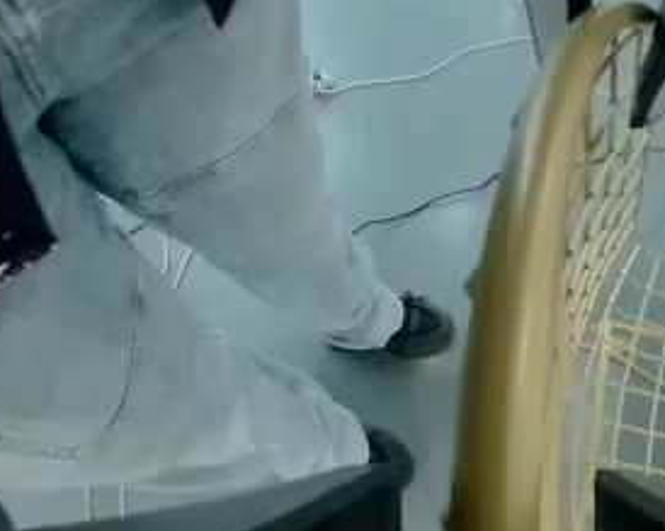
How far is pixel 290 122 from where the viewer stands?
1.106 ft

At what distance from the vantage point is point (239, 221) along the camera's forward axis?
1.272 ft

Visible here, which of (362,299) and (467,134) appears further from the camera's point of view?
(467,134)

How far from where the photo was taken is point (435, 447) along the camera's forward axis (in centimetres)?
68.4

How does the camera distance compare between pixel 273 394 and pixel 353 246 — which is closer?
pixel 273 394

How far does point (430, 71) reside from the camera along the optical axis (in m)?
1.215

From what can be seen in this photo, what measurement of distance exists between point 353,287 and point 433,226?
405 mm

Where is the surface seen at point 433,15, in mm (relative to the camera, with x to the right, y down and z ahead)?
(334, -1072, 1400)

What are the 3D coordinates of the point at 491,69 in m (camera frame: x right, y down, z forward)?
(0.512, -0.733, 1.175)

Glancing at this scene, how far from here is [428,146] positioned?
1.051 metres

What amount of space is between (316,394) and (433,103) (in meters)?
0.971

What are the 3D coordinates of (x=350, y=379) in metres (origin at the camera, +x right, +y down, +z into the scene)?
(0.030, 0.242, 0.790)

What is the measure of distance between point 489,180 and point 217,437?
0.890 meters

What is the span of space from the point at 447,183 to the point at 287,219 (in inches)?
26.91

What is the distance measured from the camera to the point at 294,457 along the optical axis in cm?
51.3

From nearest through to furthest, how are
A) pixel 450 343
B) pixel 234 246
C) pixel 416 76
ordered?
pixel 234 246
pixel 450 343
pixel 416 76

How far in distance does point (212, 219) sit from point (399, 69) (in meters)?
1.132

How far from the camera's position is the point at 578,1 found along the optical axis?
10.1cm

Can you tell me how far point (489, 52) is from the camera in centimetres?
122.6

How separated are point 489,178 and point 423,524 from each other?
88.5cm

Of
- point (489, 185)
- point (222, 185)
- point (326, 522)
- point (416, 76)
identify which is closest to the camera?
point (326, 522)

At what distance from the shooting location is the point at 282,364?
0.575 meters

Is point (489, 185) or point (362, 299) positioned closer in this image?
point (362, 299)
